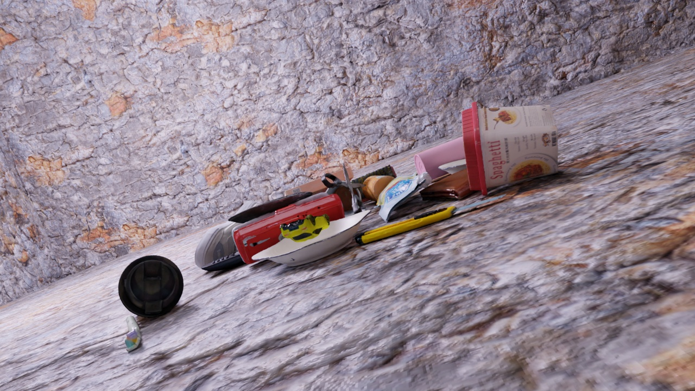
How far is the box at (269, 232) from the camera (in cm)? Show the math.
Opposite edges: (236, 248), (338, 197)
True size parallel to the image plane ~ 20.9 cm
Size in the image = sqrt((338 - 236)**2 + (248 - 197)**2) = 114 px
Focal length ~ 500 px
Distance = focal length * true size / size in the image = 500 * 20.9 / 114 = 91.7 cm
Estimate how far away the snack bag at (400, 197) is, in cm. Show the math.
Opposite edges: (379, 215), (427, 172)
True size parallel to the image plane ~ 11.6 cm
Size in the image = sqrt((427 - 379)**2 + (215 - 172)**2) = 64 px
Distance = focal length * true size / size in the image = 500 * 11.6 / 64 = 90.6 cm
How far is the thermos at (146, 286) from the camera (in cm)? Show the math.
Opposite edges: (118, 286), (183, 286)
True size parallel to the image plane ~ 10.3 cm
Size in the image = 183 - 118 = 65 px
Distance = focal length * true size / size in the image = 500 * 10.3 / 65 = 79.2 cm
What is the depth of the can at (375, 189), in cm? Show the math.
Opposite edges: (388, 175), (369, 199)
True size parallel to the image plane ~ 6.6 cm
Size in the image = sqrt((388 - 369)**2 + (199 - 175)**2) = 31 px
Distance = focal length * true size / size in the image = 500 * 6.6 / 31 = 106.5 cm
